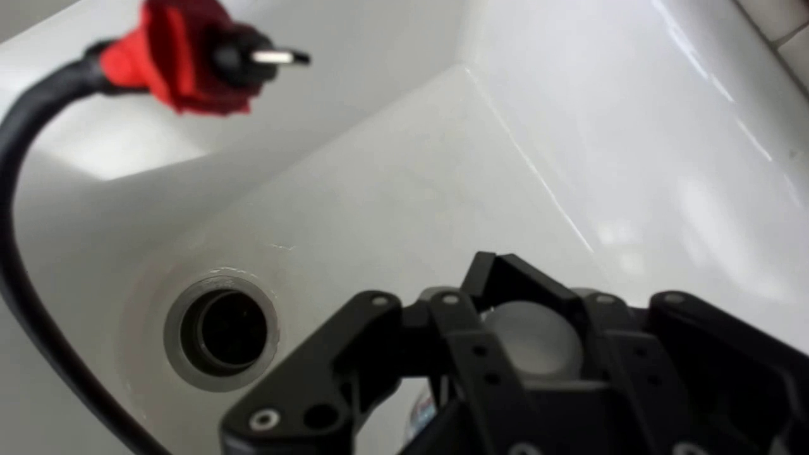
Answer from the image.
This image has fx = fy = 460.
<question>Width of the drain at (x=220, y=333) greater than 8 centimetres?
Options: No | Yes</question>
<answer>Yes</answer>
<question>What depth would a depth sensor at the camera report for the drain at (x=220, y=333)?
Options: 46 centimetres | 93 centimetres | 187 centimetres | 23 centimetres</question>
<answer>46 centimetres</answer>
